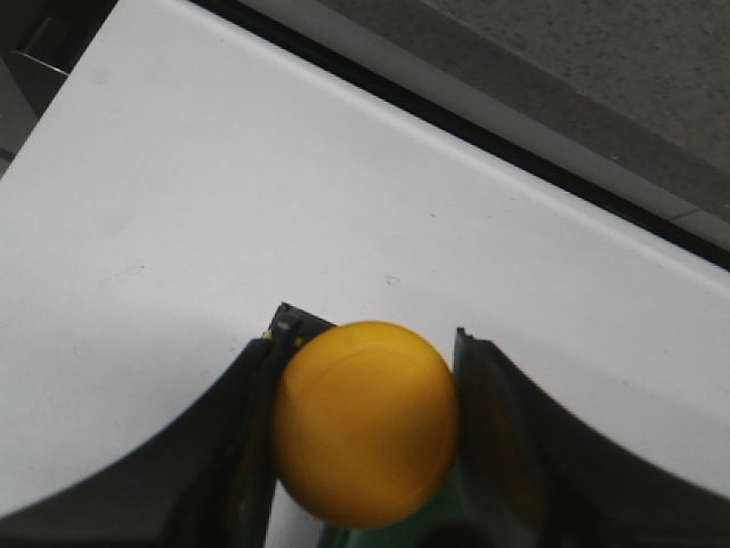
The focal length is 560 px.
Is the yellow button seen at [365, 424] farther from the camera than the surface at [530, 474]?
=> yes
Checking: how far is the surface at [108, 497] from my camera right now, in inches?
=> 2.5in
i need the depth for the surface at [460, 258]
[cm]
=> 37.6cm
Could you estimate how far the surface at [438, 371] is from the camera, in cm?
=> 11.3cm
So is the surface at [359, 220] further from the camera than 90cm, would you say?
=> no
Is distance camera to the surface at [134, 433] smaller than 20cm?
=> no
